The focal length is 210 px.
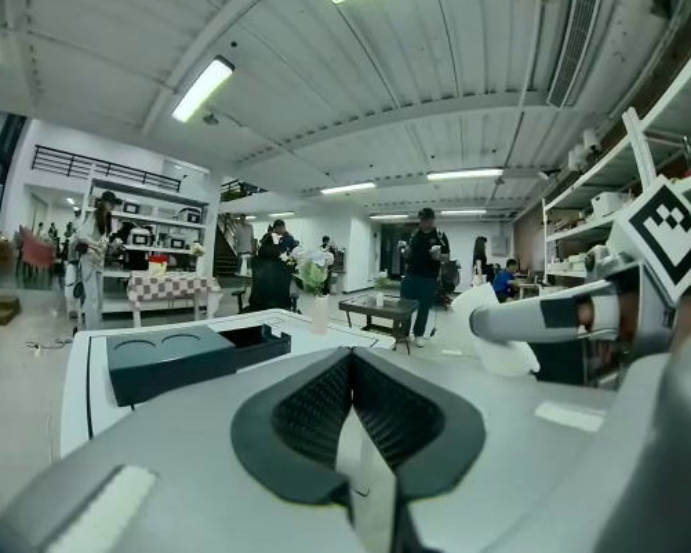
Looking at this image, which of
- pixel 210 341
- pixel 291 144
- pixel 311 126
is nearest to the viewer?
pixel 210 341

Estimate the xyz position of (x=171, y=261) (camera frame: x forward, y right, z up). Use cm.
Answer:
(283.2, -281.4, 16.9)

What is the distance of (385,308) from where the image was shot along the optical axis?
1760 millimetres

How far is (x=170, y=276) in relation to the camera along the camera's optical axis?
1697 mm

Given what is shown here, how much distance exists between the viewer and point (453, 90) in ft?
4.97

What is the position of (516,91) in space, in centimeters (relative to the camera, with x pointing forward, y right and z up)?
(125.8, 180.4, 189.0)

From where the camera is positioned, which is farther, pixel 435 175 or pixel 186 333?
pixel 435 175

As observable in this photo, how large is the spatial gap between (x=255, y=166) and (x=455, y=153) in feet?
11.84

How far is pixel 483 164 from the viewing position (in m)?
2.97

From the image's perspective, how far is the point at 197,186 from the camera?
617.6cm

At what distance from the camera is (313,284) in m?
0.72

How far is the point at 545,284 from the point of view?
2.04m

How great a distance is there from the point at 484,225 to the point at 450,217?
957 mm

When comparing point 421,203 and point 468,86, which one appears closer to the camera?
point 468,86

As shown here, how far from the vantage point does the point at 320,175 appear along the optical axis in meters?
4.17

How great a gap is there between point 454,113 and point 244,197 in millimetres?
5163

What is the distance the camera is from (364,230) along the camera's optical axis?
18.290 ft

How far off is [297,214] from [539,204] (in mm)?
6321

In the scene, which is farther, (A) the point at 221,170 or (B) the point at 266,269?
(A) the point at 221,170

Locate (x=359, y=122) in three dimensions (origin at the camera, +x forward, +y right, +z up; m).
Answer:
(2.216, 0.162, 1.966)

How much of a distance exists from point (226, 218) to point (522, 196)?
8088 mm

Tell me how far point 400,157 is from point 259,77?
2.52 metres

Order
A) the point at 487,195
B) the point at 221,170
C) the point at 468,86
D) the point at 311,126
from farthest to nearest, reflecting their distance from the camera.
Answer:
the point at 487,195 → the point at 221,170 → the point at 311,126 → the point at 468,86
